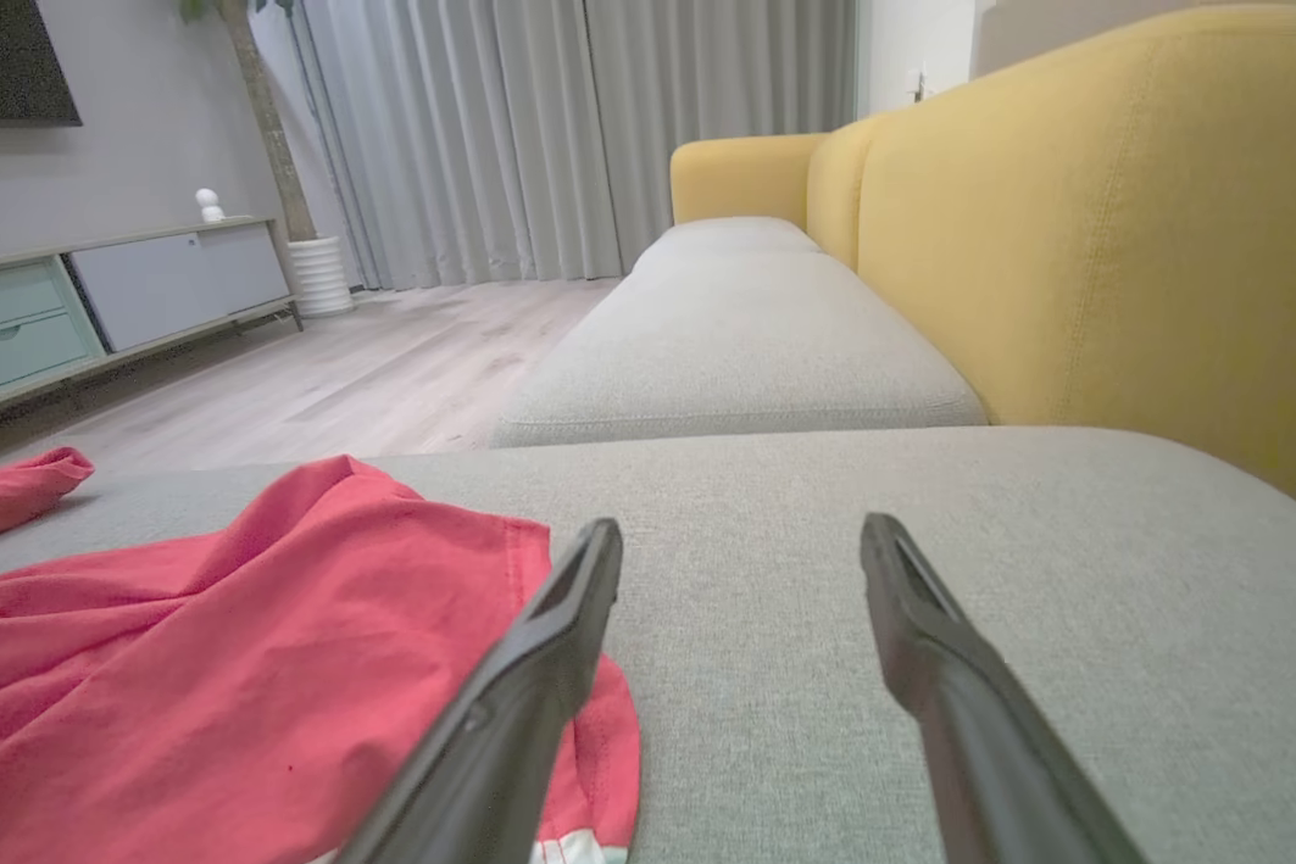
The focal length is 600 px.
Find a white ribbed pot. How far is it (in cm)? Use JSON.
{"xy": [318, 276], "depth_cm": 290.9}
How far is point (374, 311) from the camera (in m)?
3.06
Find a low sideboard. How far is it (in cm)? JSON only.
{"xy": [98, 293], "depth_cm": 179.7}
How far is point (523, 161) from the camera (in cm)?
338.0
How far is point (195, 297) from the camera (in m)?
2.17
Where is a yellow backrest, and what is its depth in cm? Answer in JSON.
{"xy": [1122, 218], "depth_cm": 50.3}
